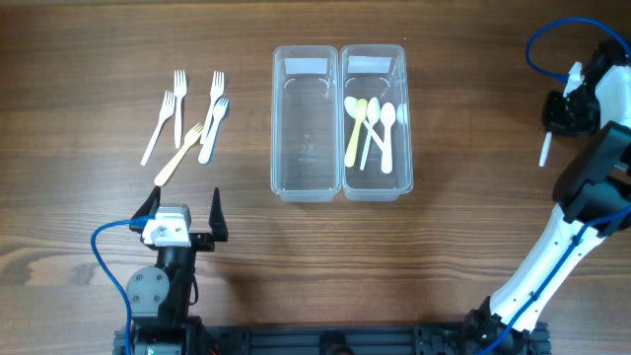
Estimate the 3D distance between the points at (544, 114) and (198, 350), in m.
0.76
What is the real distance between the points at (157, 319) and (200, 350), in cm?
16.0
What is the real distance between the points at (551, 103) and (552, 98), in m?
0.01
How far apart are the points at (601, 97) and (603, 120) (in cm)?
6.4
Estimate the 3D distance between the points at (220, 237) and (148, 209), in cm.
12.1
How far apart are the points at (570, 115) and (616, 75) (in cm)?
17.6
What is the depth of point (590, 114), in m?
0.82
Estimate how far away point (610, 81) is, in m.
0.68
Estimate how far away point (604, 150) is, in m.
0.56
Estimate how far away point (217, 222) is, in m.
0.69
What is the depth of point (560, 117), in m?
0.87
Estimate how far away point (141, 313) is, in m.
0.58
